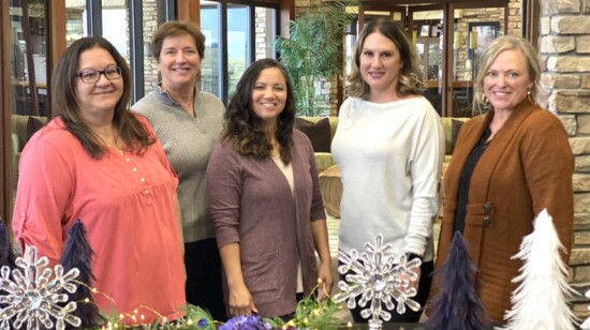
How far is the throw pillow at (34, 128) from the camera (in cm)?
525.8
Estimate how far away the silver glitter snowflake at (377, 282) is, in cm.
169.1
